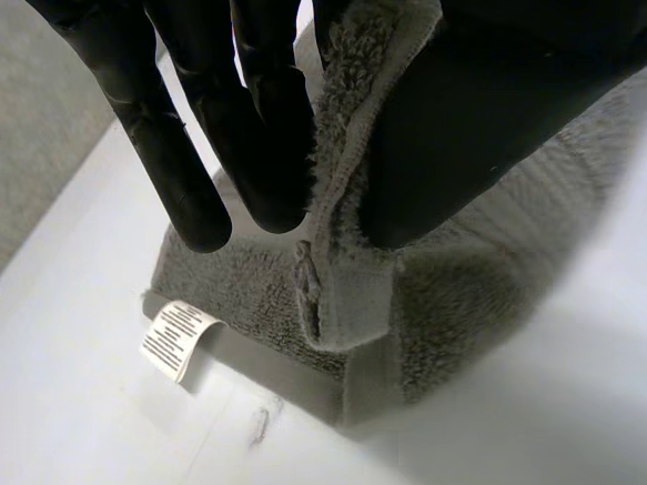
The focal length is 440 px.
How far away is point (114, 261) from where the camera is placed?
423 millimetres

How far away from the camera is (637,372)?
0.495 feet

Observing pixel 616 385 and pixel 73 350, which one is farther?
pixel 73 350

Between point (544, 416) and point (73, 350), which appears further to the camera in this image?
point (73, 350)

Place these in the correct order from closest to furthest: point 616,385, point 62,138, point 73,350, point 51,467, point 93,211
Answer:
point 616,385 → point 51,467 → point 73,350 → point 93,211 → point 62,138

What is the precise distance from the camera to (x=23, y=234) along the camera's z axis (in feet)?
2.016

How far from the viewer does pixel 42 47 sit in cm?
58.8

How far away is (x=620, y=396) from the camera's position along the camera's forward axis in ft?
0.492

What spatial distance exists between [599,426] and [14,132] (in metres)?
0.706

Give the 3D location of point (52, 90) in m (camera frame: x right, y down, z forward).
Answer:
(-0.378, -0.212, 0.605)

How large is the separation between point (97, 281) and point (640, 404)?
42.1 cm

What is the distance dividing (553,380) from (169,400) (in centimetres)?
21.1

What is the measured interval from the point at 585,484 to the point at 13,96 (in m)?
0.717

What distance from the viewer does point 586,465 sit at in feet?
0.479

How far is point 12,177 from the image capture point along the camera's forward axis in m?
0.594

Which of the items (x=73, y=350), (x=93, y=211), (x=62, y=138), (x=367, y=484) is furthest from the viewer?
(x=62, y=138)

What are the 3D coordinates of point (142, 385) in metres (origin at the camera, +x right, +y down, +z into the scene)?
(-0.117, 0.093, 0.283)

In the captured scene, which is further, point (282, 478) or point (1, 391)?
point (1, 391)

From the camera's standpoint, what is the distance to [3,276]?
1.942ft

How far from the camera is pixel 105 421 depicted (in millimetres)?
286

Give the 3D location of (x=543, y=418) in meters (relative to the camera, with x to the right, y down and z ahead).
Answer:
(0.081, 0.065, 0.159)

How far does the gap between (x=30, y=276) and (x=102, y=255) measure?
16.5cm

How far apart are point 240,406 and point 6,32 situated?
60.7 cm
